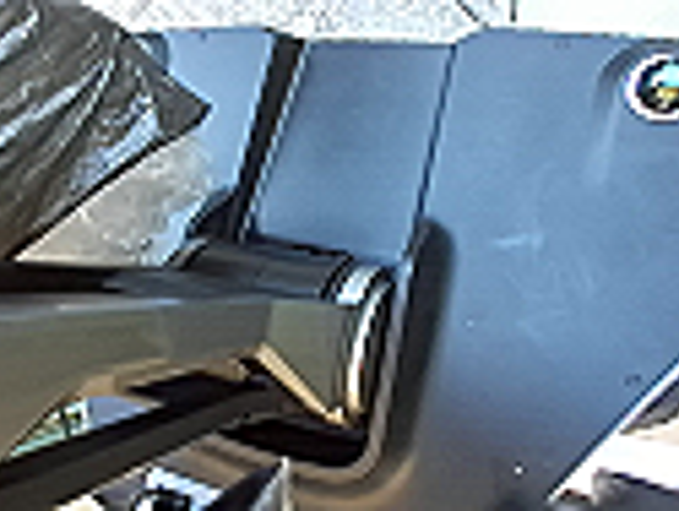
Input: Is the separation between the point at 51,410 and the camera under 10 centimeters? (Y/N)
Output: N
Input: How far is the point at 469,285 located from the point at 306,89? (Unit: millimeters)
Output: 269 millimeters
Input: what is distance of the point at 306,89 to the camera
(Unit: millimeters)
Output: 512 millimeters
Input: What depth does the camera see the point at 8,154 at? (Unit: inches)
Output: 9.7 inches
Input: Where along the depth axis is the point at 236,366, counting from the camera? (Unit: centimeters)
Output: 30.3 centimeters
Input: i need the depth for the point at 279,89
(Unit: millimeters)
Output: 523 millimeters
